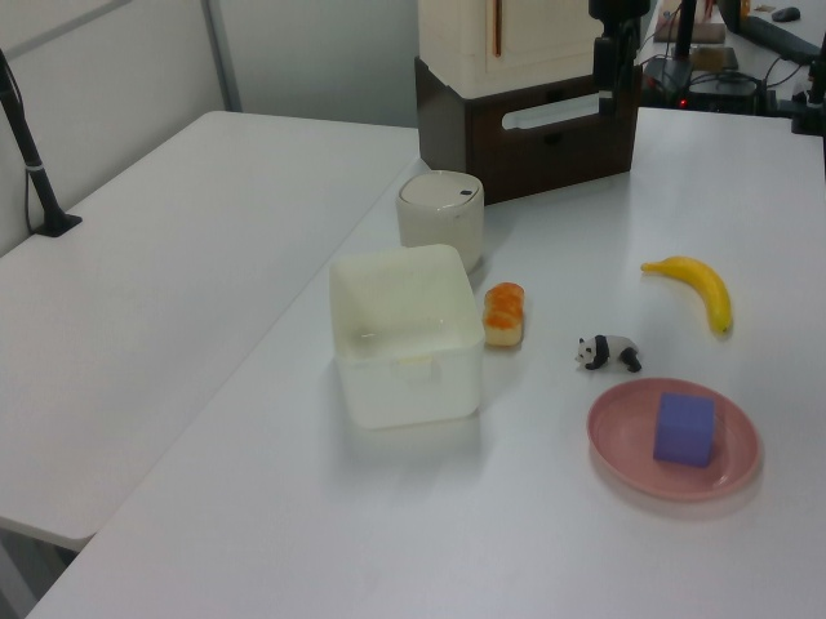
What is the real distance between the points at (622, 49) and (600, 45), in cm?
4.6
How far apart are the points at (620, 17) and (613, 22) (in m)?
0.009
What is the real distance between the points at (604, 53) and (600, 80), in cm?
3.4
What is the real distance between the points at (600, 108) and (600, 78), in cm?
3.9
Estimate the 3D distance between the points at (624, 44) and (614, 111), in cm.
8.2
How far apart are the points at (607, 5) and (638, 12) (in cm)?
3.8
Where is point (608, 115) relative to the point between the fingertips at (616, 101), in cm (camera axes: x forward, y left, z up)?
-3.5, 1.9, -2.8
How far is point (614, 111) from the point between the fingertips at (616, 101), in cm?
5.0
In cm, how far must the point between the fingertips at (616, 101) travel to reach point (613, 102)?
5.3
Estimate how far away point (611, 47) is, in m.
0.945
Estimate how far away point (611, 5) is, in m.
0.947
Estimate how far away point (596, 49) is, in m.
0.954
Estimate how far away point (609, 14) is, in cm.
95.4
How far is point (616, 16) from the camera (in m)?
0.952
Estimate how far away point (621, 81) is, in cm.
107.8
